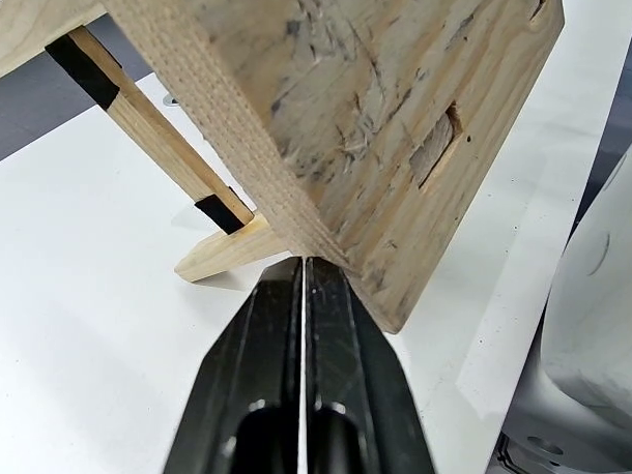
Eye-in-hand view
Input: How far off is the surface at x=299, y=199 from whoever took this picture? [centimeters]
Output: 8.0 cm
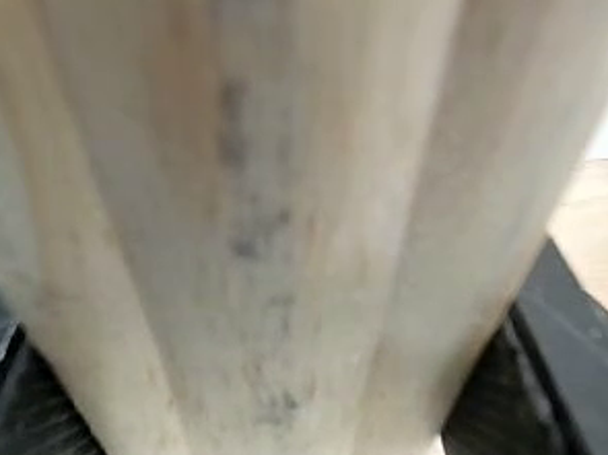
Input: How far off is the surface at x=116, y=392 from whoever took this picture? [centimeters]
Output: 6.5 cm
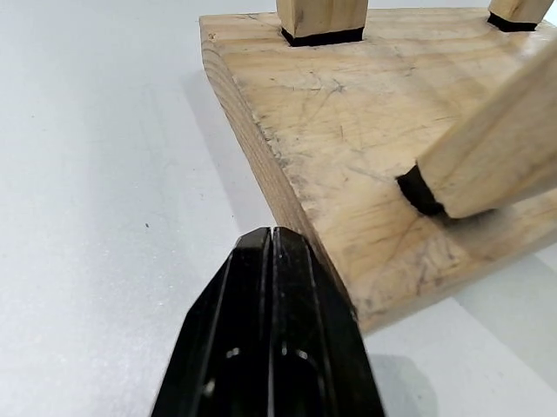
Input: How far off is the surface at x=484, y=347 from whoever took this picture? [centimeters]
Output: 10.1 cm
